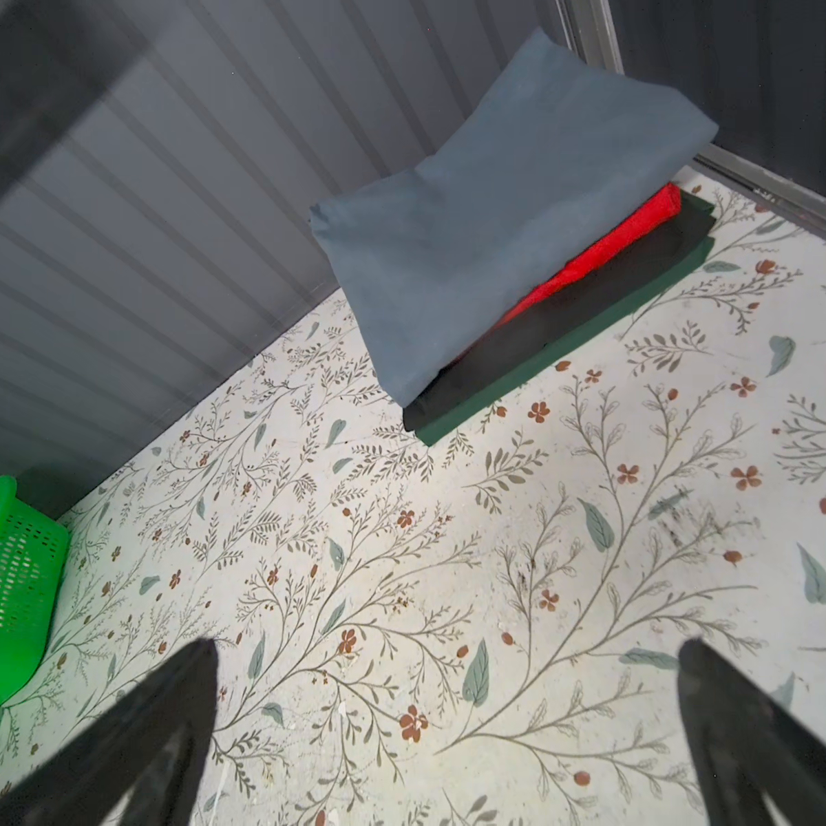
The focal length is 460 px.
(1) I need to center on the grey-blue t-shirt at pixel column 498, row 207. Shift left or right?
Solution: Right
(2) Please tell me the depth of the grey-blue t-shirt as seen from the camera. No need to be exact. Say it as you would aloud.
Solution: Thirty-three centimetres
